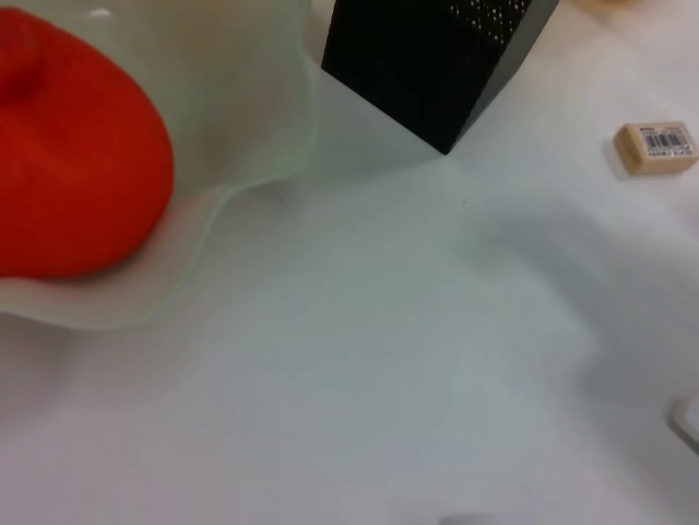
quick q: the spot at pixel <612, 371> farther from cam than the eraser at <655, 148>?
no
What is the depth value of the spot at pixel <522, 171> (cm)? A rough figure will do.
It's 30 cm away.
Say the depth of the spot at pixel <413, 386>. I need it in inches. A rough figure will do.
The spot at pixel <413, 386> sits about 10 in away.
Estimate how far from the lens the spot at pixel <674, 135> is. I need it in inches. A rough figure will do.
Close to 12 in.
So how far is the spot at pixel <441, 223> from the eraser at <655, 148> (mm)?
About 109 mm.
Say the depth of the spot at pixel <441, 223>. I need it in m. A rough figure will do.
The camera is 0.28 m from the spot at pixel <441, 223>.
